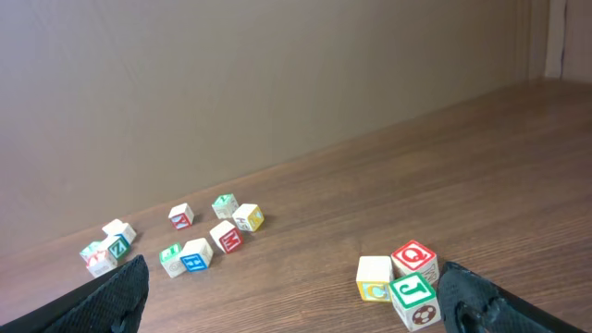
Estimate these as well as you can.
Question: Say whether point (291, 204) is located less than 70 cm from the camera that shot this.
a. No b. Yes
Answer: b

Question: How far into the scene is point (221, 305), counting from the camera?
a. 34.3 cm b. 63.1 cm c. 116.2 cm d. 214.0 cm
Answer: a

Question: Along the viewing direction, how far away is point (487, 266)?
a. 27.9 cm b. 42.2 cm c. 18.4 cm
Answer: a

